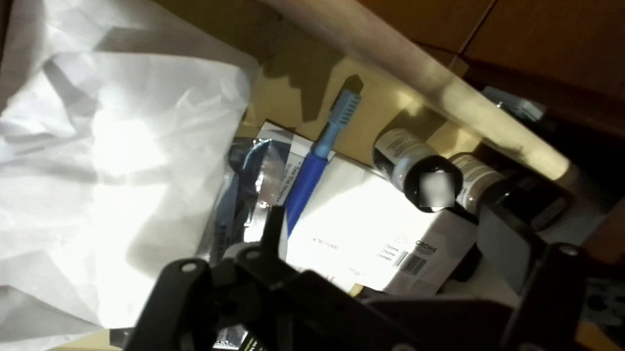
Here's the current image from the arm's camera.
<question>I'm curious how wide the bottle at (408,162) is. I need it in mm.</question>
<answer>About 28 millimetres.</answer>
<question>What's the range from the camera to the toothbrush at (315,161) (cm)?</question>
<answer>Depth: 20.1 centimetres.</answer>
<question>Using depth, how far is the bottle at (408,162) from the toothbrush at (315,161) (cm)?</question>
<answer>5.1 centimetres</answer>
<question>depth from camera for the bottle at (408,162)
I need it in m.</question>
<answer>Estimated at 0.191 metres.</answer>
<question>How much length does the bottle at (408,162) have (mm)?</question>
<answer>I make the bottle at (408,162) about 57 millimetres.</answer>
